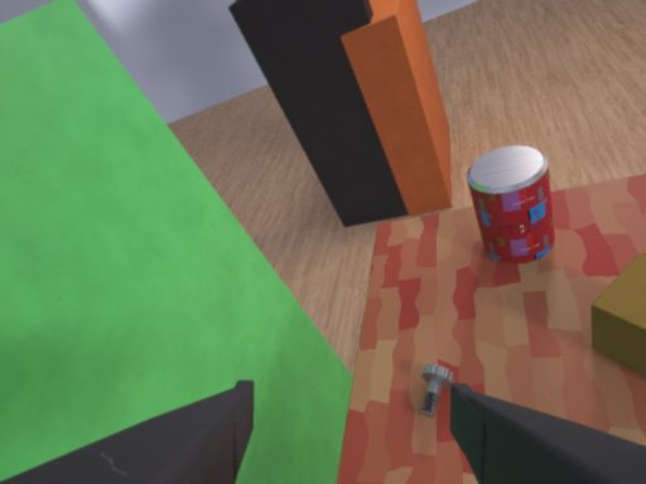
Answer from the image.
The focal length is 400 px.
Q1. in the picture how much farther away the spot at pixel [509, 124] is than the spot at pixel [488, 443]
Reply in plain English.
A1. Along the viewing axis, the spot at pixel [509, 124] lies beyond the spot at pixel [488, 443] by 2116 millimetres.

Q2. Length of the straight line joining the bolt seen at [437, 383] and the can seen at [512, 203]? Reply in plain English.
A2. Measured in 3D, the distance from the bolt seen at [437, 383] to the can seen at [512, 203] is 184 millimetres.

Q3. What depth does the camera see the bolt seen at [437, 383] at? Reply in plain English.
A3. Along the camera's viewing axis, the bolt seen at [437, 383] is 361 millimetres out.

